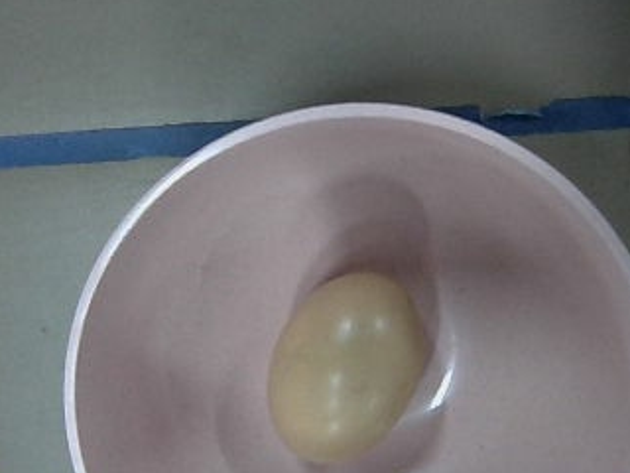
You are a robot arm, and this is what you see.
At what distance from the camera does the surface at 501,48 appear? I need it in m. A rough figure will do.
The surface at 501,48 sits about 0.27 meters away.
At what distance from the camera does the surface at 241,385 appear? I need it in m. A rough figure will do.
The surface at 241,385 sits about 0.29 meters away.
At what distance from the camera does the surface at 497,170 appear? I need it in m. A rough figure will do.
The surface at 497,170 sits about 0.22 meters away.
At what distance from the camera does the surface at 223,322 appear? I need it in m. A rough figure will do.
The surface at 223,322 sits about 0.28 meters away.
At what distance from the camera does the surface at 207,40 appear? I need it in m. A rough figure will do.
The surface at 207,40 sits about 0.28 meters away.
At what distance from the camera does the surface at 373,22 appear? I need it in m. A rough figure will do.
The surface at 373,22 sits about 0.28 meters away.
